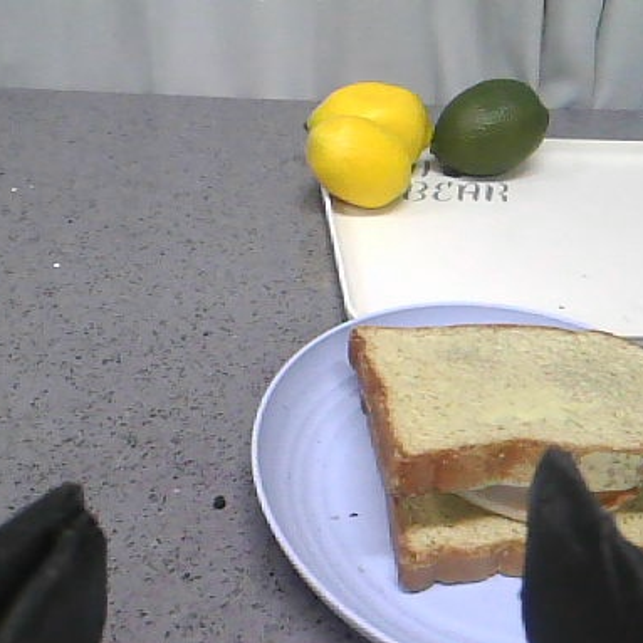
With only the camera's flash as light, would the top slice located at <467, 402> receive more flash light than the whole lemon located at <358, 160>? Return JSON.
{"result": "yes"}
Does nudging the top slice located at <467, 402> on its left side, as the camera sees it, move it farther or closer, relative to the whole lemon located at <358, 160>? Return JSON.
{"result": "farther"}
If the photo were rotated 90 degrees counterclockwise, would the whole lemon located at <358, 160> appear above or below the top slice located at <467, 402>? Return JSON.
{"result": "below"}
